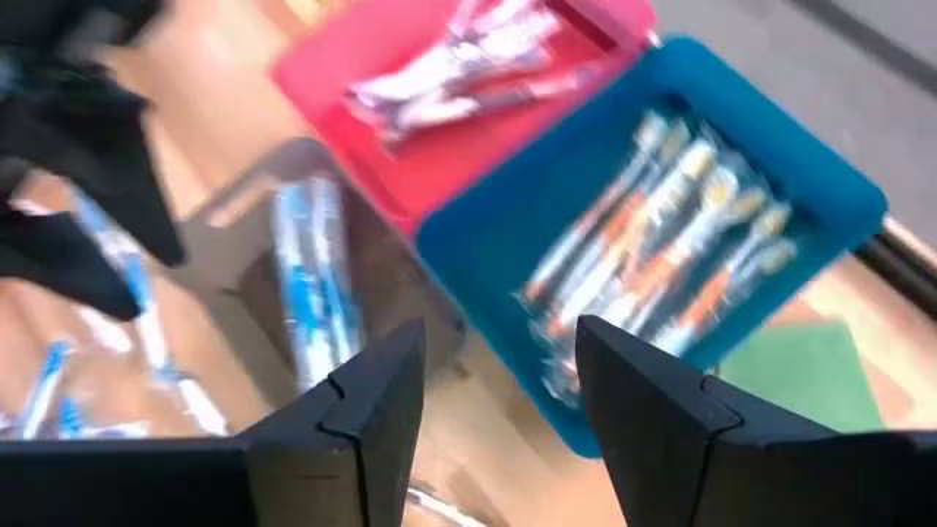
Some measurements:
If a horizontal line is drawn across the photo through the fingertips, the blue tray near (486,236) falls above it.
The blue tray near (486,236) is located 273 mm from the end effector's fingertips.
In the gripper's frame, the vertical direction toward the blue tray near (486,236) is down.
